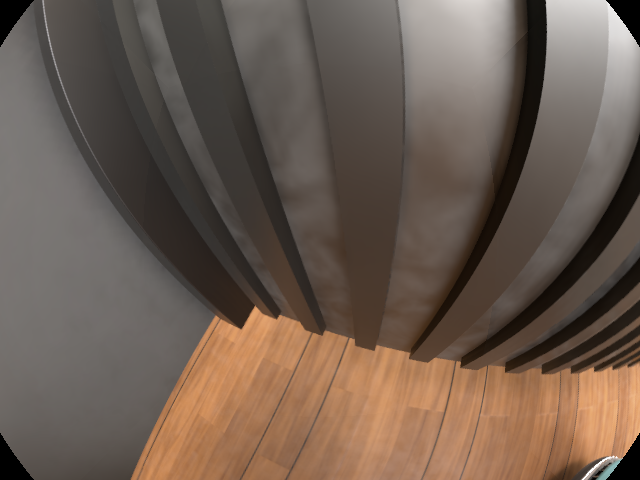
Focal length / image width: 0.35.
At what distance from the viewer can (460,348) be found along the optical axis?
27.2cm

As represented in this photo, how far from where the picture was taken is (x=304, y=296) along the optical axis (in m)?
0.268

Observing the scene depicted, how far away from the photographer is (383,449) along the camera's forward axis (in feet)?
1.455

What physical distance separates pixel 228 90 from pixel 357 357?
76.4 cm

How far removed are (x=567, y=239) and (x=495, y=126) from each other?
0.351 ft

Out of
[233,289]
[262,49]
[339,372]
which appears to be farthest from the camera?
[339,372]

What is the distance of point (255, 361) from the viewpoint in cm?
70.7

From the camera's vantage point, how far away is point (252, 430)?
0.530 metres

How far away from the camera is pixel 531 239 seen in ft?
0.298

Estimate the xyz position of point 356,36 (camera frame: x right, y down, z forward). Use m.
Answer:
(0.014, -0.080, 0.062)

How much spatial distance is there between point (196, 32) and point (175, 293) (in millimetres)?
413

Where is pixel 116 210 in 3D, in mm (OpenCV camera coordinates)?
(-296, -43, 231)

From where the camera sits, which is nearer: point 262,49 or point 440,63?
point 440,63

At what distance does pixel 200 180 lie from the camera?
205 mm

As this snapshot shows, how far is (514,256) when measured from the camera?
105 mm

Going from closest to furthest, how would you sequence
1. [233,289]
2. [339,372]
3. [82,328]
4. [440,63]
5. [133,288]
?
1. [440,63]
2. [82,328]
3. [133,288]
4. [233,289]
5. [339,372]

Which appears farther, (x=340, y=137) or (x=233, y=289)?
(x=233, y=289)

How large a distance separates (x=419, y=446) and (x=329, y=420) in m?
0.299

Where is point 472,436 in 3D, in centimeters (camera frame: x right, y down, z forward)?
(47.5, 61.3, 39.0)

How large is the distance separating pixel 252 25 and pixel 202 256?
0.313 metres

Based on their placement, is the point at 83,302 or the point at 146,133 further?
the point at 83,302

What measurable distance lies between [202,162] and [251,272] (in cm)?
18.0

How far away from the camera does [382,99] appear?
80 mm
